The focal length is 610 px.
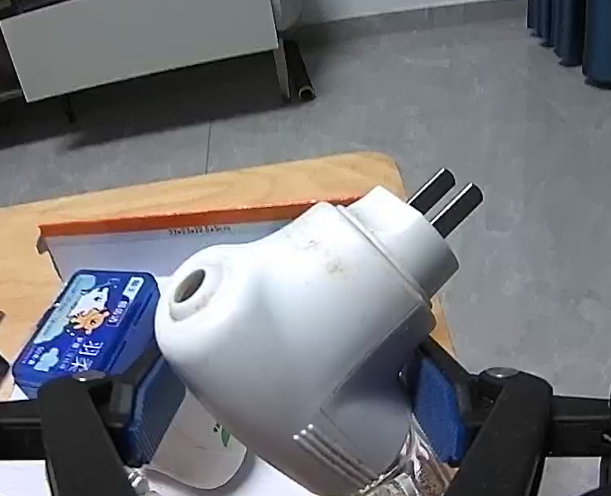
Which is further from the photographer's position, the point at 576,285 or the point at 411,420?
the point at 576,285

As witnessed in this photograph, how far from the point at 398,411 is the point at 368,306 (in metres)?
0.026

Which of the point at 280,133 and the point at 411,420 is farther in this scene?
the point at 280,133

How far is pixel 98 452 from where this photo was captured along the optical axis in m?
0.076

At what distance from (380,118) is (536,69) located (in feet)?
1.544

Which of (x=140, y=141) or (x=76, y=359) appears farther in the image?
(x=140, y=141)

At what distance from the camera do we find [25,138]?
155.1 cm

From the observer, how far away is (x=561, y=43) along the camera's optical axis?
4.690ft

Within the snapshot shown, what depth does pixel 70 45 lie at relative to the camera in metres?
1.213

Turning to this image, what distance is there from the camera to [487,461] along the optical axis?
0.070m

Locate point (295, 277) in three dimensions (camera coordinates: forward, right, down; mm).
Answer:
(113, -2, 6)

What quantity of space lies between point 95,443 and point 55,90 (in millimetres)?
1363

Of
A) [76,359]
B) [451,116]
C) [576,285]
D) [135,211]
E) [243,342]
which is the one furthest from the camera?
[451,116]

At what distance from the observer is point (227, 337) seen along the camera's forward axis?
108 mm

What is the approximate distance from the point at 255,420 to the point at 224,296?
0.024 meters

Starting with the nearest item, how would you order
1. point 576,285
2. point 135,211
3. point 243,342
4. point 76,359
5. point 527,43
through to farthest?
point 243,342, point 76,359, point 135,211, point 576,285, point 527,43

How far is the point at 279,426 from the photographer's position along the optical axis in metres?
0.111

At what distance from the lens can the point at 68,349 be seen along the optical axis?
29.6cm

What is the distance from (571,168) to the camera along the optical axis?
109.6cm

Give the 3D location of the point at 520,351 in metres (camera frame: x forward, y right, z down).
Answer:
(0.784, 0.289, 0.143)

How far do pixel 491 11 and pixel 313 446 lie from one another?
1835 millimetres

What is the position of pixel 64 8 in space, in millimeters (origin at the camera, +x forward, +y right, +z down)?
(1164, -517, -506)
